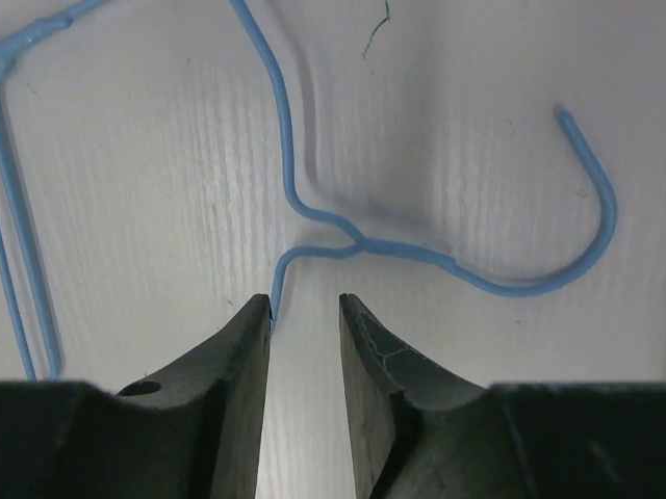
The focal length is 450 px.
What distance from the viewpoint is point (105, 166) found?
6.49 inches

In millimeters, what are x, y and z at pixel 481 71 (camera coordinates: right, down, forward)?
(45, -54, 139)

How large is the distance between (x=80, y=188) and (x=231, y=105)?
7.1cm

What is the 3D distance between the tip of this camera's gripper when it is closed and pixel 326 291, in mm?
25

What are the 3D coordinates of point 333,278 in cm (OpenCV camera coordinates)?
(0.0, 1.1, 17.0)

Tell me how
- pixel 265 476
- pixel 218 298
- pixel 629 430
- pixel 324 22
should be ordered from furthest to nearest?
pixel 265 476 → pixel 218 298 → pixel 324 22 → pixel 629 430

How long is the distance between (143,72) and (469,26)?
0.107 m

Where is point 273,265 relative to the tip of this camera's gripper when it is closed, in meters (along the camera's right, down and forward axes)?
(-0.013, -0.011, 0.023)

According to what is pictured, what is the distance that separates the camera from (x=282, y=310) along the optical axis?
17.9 cm

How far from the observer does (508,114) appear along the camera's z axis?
0.468 feet

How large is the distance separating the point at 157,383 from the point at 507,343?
0.137 m

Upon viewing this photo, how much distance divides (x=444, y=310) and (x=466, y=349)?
1.9 centimetres

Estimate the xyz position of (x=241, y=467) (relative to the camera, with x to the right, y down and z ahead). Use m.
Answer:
(-0.017, 0.041, 0.084)

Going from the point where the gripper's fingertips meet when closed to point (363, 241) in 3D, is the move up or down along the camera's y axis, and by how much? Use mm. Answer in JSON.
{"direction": "up", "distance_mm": 20}

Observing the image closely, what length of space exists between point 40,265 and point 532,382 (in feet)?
0.680

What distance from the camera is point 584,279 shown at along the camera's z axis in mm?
159

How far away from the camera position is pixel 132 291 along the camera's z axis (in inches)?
7.26

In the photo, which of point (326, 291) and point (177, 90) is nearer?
point (177, 90)

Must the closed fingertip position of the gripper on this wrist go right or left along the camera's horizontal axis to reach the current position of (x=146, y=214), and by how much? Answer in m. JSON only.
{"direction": "left", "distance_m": 0.062}

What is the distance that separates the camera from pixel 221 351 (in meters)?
0.092

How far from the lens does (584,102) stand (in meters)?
0.139

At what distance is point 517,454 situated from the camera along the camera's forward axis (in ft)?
0.103

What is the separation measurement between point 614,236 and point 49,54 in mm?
203

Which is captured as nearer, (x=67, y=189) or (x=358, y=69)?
(x=358, y=69)

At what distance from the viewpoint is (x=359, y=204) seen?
15.9cm

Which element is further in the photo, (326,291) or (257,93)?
(326,291)

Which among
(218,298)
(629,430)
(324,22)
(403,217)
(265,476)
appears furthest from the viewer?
(265,476)
